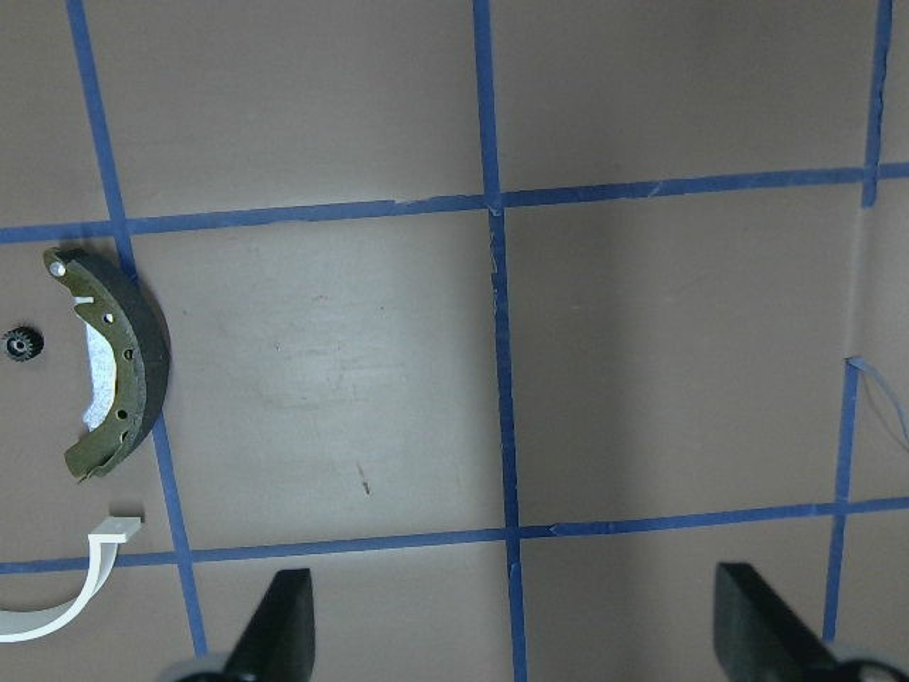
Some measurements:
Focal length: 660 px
left or right to line up w/ the small black toothed gear located at (23, 341)? Answer in a sentence.
Relative to my fingers, the small black toothed gear located at (23, 341) is on my left.
If the hand keeps moving straight where it points, how far until the fingertips are level with the small black toothed gear located at (23, 341)? Answer in a sentence.
Along the gripper's pointing direction, the small black toothed gear located at (23, 341) lies ahead of the fingertips by 272 mm.
In the gripper frame, where vertically is the small black toothed gear located at (23, 341) compared with the gripper's line of pointing? Answer in a sentence.
The vertical component of the small black toothed gear located at (23, 341)'s offset from the gripper axis, in the wrist image, is 28 mm up.
